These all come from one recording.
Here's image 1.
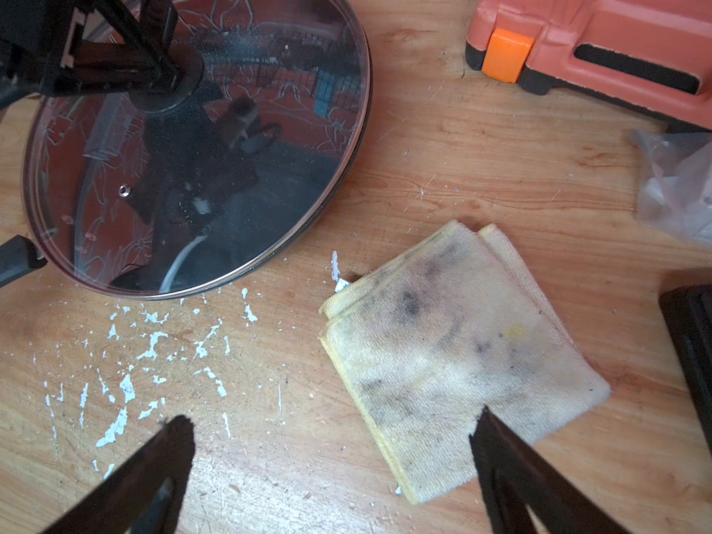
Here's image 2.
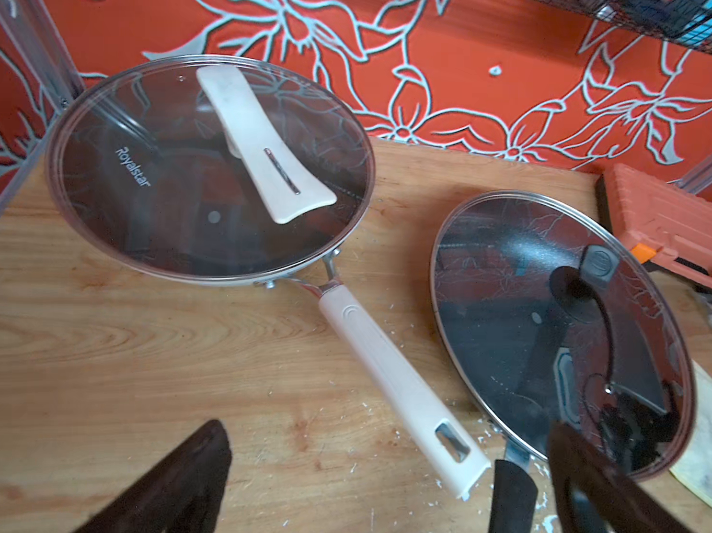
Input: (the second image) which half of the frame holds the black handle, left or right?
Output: Right.
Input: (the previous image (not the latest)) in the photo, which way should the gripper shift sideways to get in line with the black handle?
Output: Left.
